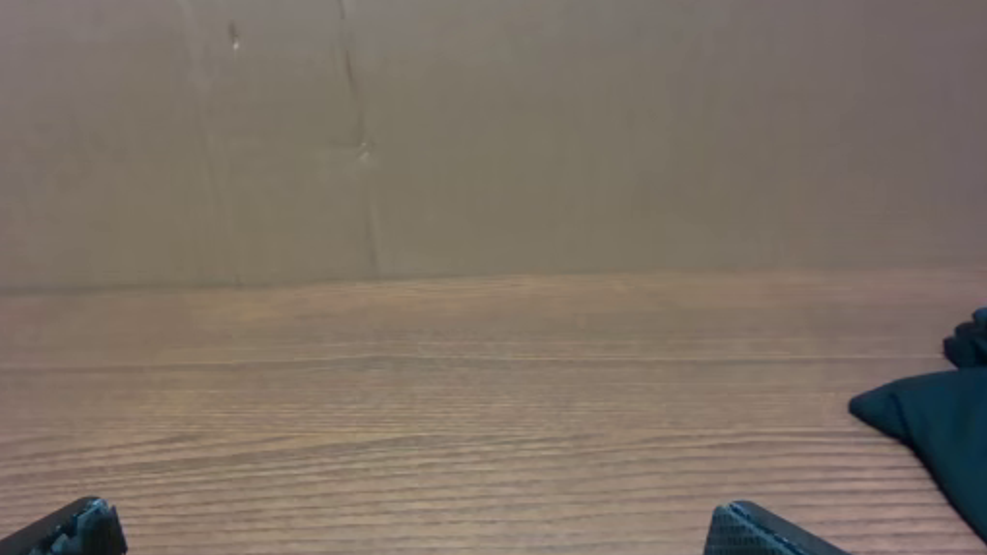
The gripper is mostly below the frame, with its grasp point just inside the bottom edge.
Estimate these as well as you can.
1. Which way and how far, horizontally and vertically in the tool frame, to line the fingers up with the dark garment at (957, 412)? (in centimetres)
Right by 31.0 centimeters, down by 13.4 centimeters.
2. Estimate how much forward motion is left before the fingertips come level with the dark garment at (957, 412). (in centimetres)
~22.8 centimeters.
